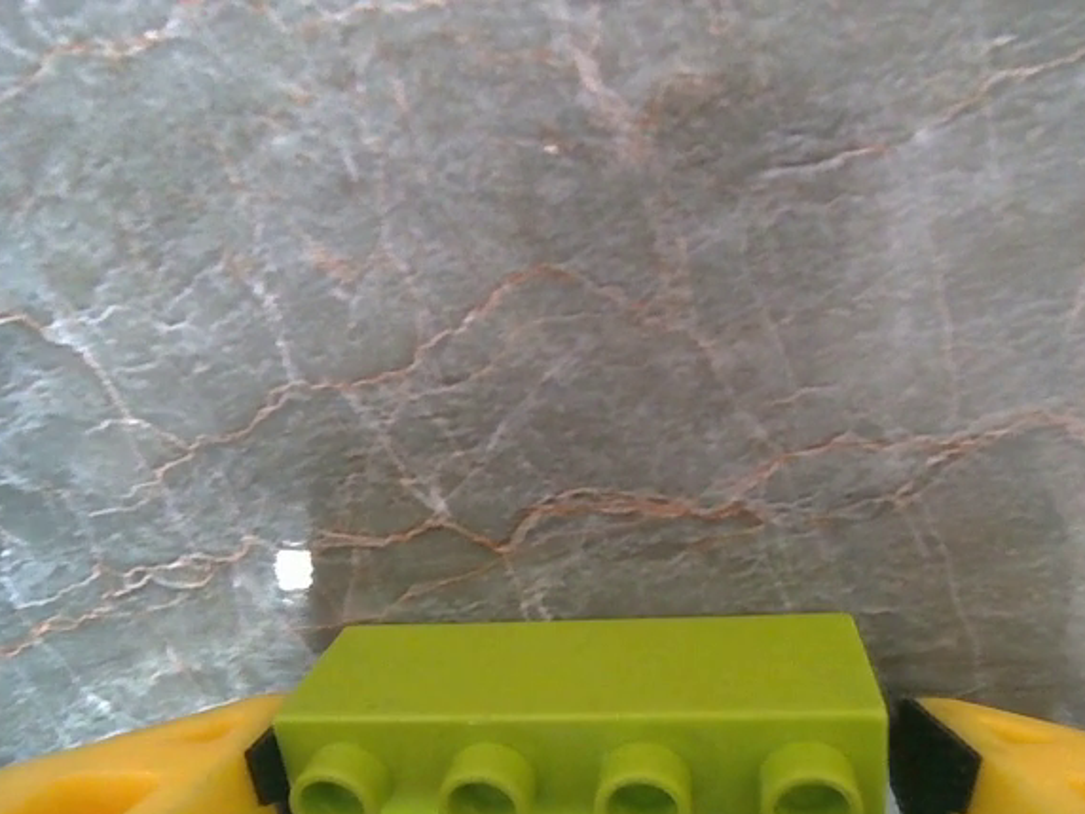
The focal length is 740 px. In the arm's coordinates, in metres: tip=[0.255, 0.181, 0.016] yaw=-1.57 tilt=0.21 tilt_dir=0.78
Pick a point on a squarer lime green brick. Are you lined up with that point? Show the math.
Squarer lime green brick: pixel (594, 763)
Going straight down, the gripper lands at: (612, 728)
Offset right in the picture ~ 0.000 m
Offset up in the picture ~ 0.009 m (measured in the arm's xy plane; from this camera angle, the point appears below the landing spot)
Picture right, in the arm's axes = (cos(yaw), sin(yaw)) = (cos(-1.57), sin(-1.57)) = (0.001, -1.000)
Picture up, in the arm's axes = (-sin(yaw), cos(yaw)) = (1.000, 0.001)
Move = offset right * picture right + offset up * picture up = 0.000 * (0.001, -1.000) + 0.009 * (1.000, 0.001) = (0.009, 0.000) m
Target = tip + move = (0.255, 0.181) + (0.009, 0.000) = (0.264, 0.181) m
Distance to move = sqrt(0.009**2 + 0.000**2) = 0.009 m
Lined up (within 0.02 m)? 0.009 < 0.02, so yes
